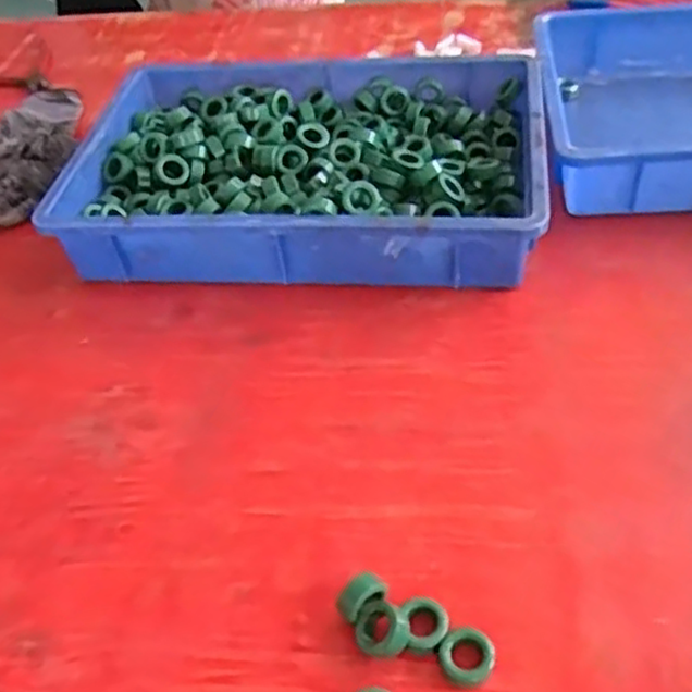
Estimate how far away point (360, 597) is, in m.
0.456
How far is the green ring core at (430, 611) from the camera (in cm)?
45.8
